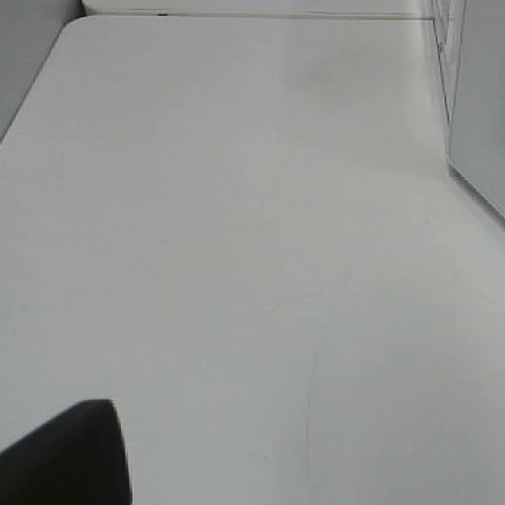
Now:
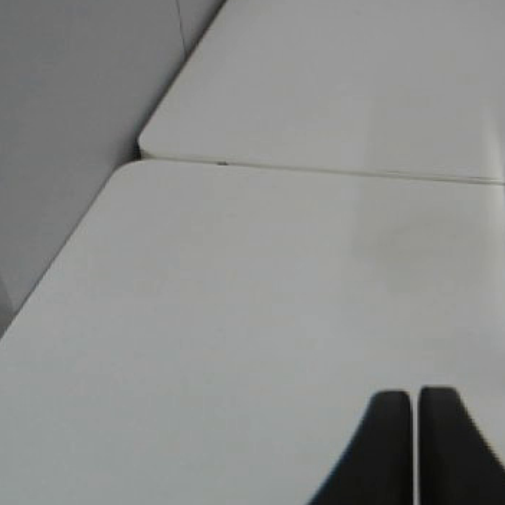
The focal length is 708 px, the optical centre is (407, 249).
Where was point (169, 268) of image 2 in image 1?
[127, 103]
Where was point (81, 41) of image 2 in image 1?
out of view
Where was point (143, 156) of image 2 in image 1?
[88, 12]
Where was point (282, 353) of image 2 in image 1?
[235, 161]
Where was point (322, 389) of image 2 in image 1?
[272, 185]
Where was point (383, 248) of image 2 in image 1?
[315, 77]
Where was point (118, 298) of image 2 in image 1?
[87, 129]
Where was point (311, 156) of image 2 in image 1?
[244, 3]
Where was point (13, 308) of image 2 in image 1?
out of view
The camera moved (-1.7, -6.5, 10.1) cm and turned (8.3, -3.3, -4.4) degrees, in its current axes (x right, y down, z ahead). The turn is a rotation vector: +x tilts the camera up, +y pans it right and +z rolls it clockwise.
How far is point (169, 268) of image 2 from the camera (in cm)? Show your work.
In image 1: (127, 103)
Lens distortion: small
With the camera's turn undone = (127, 103) rotated by (-8.3, 3.3, 4.4) degrees = (186, 191)
Disparity in y = 191 - 268 = -77 px
Pixels from centre = 191 - 249 = -58 px
Depth = (focal length × move down - pixels from centre × move ahead) / disparity = (708 × (-6.5) - (-58) × 10.1) / (-77) = (-4602 - (-585.8)) / (-77) = -4016.2 / (-77) = 52.2 cm
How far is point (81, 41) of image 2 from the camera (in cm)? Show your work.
In image 1: out of view, so can't triangulate
Depth ≈ 54.1 cm
